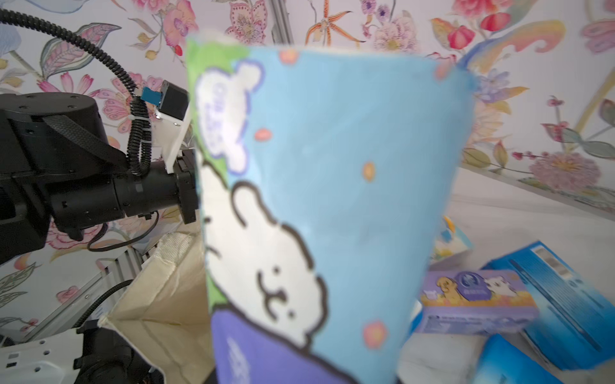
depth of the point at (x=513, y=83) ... 414 mm.
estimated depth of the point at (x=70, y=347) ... 314 mm.
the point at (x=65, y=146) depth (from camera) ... 177 mm.
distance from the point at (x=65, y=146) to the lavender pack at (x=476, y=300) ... 480 mm.
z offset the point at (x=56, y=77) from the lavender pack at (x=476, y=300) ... 125 mm.
